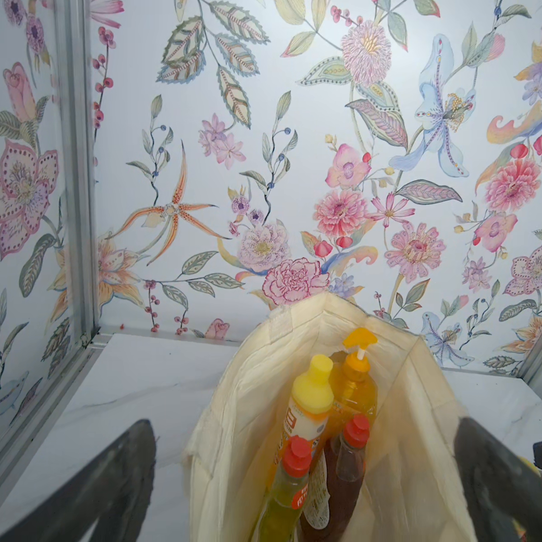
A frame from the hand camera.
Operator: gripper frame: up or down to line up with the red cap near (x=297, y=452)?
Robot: down
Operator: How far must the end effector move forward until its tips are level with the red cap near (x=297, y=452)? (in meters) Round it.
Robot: 0.13 m
